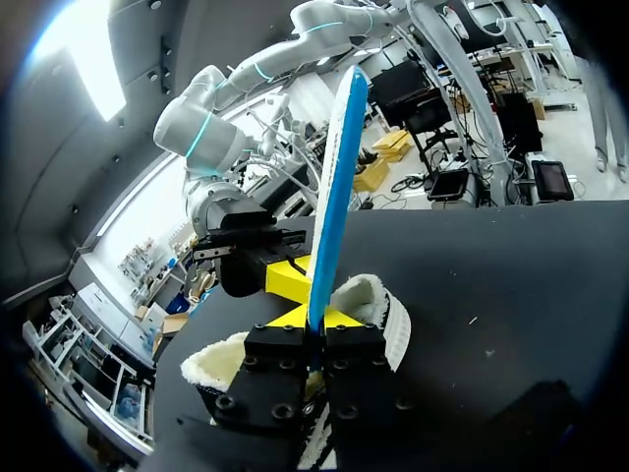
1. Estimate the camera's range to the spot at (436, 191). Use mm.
Roughly 906 mm.
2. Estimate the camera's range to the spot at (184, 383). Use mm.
Roughly 273 mm.
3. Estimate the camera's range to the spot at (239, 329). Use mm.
Roughly 316 mm.
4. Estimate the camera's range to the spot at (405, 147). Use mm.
Roughly 2395 mm.
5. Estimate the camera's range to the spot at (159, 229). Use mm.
Roughly 3591 mm.
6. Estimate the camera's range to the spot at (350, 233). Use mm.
Roughly 340 mm.
